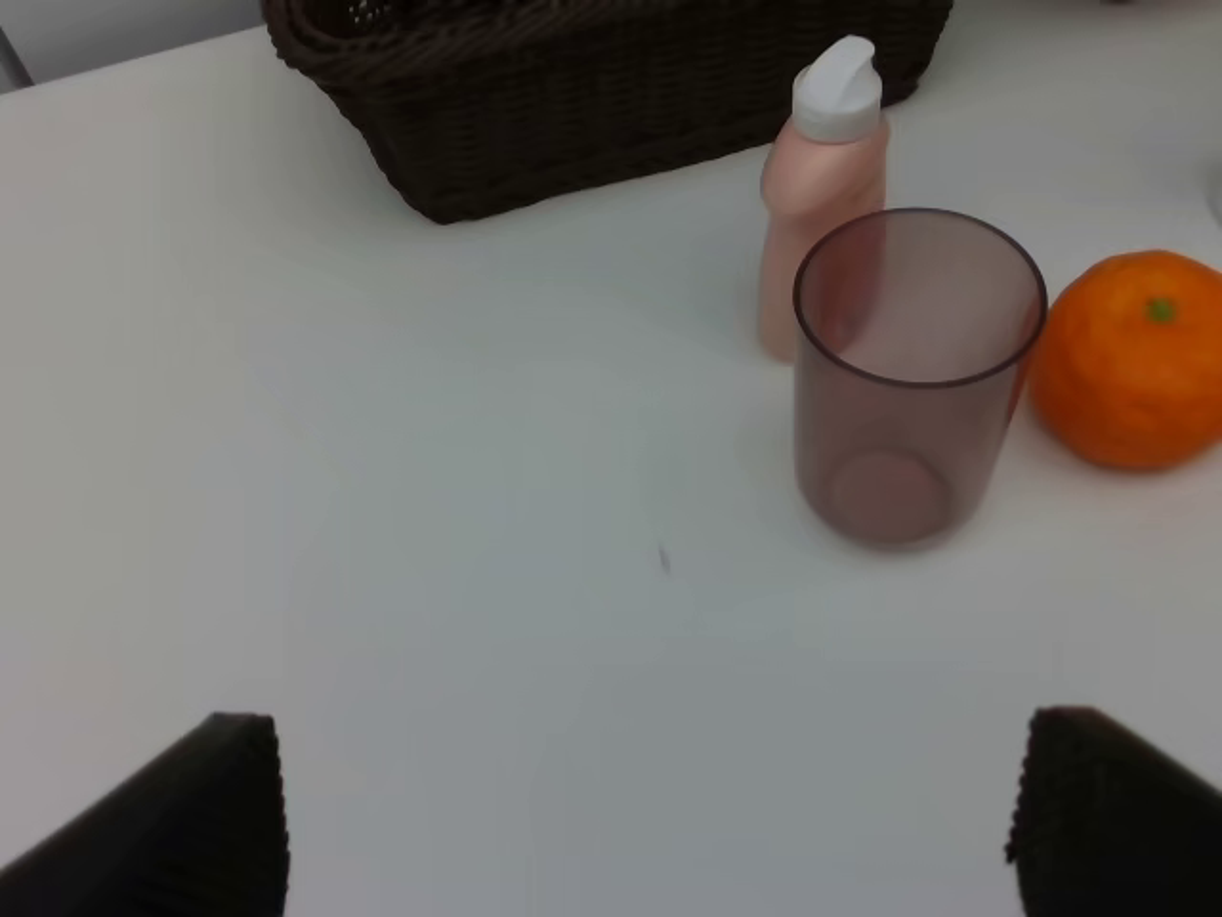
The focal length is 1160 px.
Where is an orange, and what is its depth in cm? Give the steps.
Pixel: (1127, 363)
Opposite edges: (1125, 255), (1125, 469)
Apparent size = 469 - 255 = 214 px
Actual size ~ 7.4 cm
Distance from the camera = focal length * actual size / apparent size = 1160 * 7.4 / 214 = 40.1 cm
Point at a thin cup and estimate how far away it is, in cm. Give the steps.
Pixel: (923, 304)
Opposite edges: (921, 209), (921, 543)
Apparent size = 543 - 209 = 334 px
Actual size ~ 10.9 cm
Distance from the camera = focal length * actual size / apparent size = 1160 * 10.9 / 334 = 37.9 cm
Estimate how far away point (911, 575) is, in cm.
39.4
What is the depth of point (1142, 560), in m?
0.392
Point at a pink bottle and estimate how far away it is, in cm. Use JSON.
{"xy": [825, 172], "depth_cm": 38.5}
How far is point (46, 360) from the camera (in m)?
0.472
